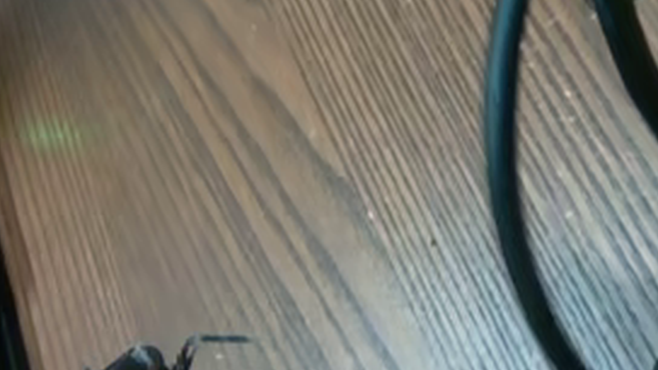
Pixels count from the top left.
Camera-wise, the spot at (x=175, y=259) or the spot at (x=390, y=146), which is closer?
the spot at (x=390, y=146)
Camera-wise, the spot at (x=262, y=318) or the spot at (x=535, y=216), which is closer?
the spot at (x=535, y=216)
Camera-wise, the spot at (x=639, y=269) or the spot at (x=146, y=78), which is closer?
the spot at (x=639, y=269)
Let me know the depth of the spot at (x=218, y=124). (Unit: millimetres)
approximately 269 millimeters
